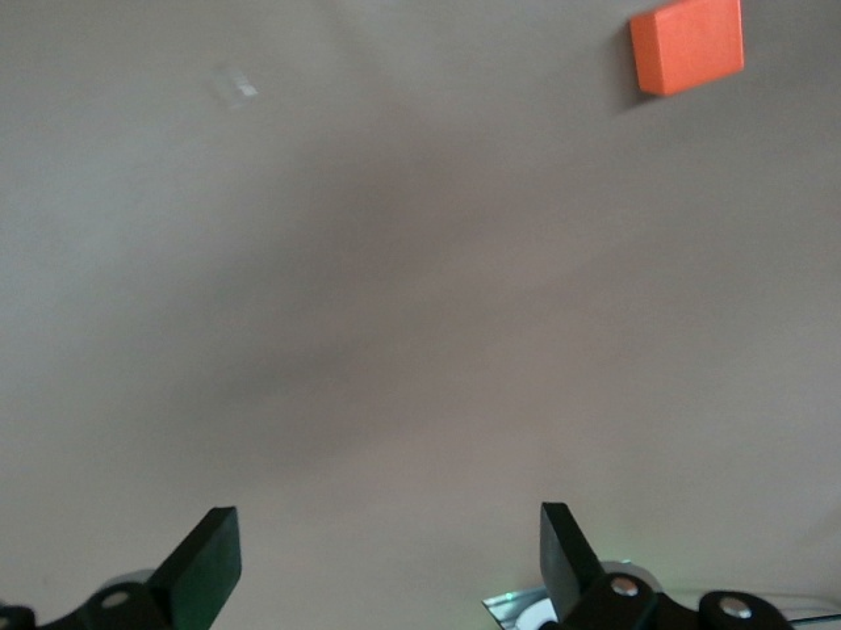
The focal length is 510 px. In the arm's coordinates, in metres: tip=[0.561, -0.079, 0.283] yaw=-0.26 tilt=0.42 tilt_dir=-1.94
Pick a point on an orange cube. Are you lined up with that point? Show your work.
Orange cube: at (687, 40)
Spot straight below the gripper: (426, 225)
Gap right in the picture ~ 0.163 m
Gap up in the picture ~ 0.130 m
Picture right, in the arm's axes = (cos(yaw), sin(yaw)) = (cos(-0.26), sin(-0.26)) = (0.966, -0.257)
Picture up, in the arm's axes = (-sin(yaw), cos(yaw)) = (0.257, 0.966)
Move = gap right * picture right + gap up * picture up = 0.163 * (0.966, -0.257) + 0.130 * (0.257, 0.966) = (0.191, 0.084) m
New position = tip + move = (0.561, -0.079) + (0.191, 0.084) = (0.752, 0.005) m
Distance to move = sqrt(0.191**2 + 0.084**2) = 0.209 m
Lined up (within 0.02 m)? 0.209 >= 0.02, so no
